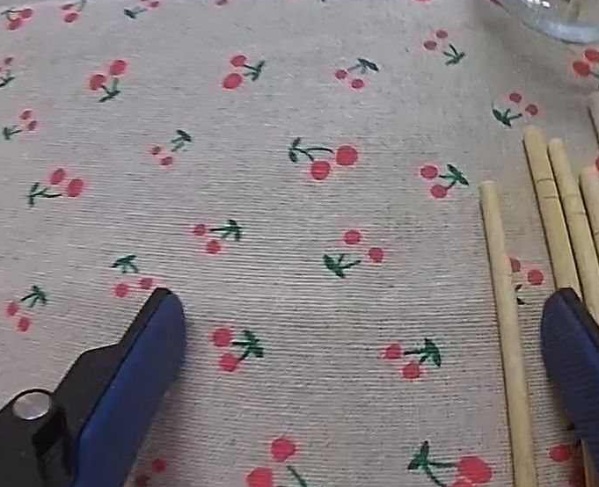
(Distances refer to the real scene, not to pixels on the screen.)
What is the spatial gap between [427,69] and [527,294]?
0.249 feet

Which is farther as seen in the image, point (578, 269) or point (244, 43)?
point (244, 43)

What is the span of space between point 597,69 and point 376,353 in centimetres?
11.5

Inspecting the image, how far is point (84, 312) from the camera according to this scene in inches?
5.31

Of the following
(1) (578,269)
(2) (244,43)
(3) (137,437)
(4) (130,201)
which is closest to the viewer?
(3) (137,437)

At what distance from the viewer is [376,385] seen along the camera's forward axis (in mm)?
120

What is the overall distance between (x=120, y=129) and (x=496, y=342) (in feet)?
0.404

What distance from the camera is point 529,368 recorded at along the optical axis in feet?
0.379

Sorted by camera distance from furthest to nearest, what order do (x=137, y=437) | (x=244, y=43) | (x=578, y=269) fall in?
(x=244, y=43) → (x=578, y=269) → (x=137, y=437)

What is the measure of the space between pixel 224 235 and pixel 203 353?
0.032 m

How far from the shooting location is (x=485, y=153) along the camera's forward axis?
14.2 centimetres

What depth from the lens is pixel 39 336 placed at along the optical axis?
133mm

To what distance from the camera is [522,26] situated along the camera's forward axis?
0.524ft

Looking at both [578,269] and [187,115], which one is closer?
[578,269]

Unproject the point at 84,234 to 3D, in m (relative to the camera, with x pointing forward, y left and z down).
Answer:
(0.145, 0.061, -0.001)

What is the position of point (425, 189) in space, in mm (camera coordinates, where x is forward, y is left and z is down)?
(140, -33, -14)

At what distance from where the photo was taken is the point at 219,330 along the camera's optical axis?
0.129 meters

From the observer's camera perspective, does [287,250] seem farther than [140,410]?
Yes

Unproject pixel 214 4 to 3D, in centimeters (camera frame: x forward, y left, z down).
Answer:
(17.9, 3.2, -8.4)

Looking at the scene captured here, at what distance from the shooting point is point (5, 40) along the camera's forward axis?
18.5 centimetres

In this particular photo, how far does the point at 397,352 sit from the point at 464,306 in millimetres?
20

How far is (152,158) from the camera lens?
153 millimetres

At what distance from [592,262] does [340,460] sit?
3.02 inches
